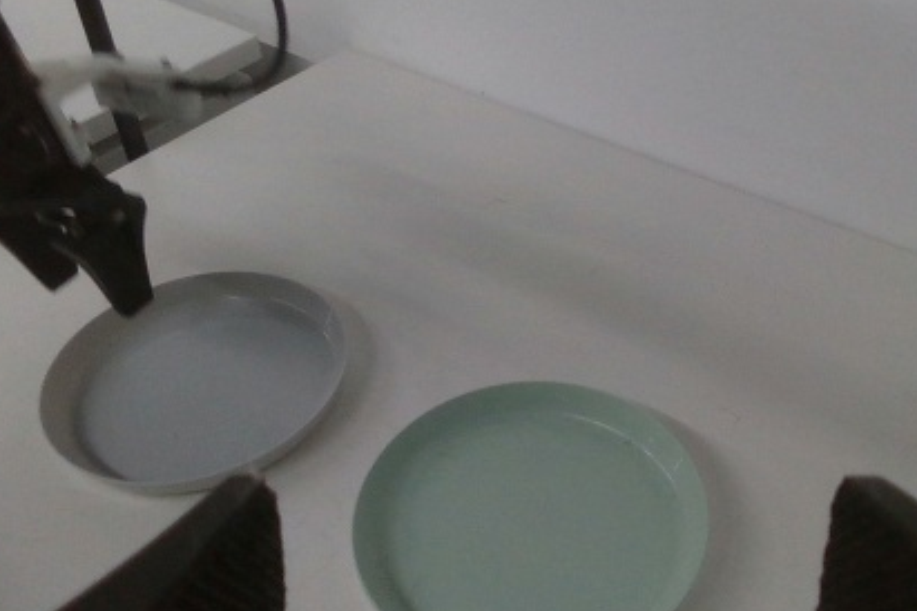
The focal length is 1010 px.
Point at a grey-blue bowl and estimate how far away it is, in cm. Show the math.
Position in the image: (201, 384)
Opposite edges: (59, 453), (340, 312)
Apparent size = sqrt((340 - 59)^2 + (453 - 312)^2) = 314 px
True size: about 18.6 cm
Depth = focal length * true size / apparent size = 1010 * 18.6 / 314 = 59.8 cm
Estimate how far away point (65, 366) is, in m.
0.64
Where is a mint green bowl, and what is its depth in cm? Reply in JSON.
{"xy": [529, 522], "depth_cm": 53.9}
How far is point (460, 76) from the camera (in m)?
0.91
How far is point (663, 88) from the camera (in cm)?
76.7
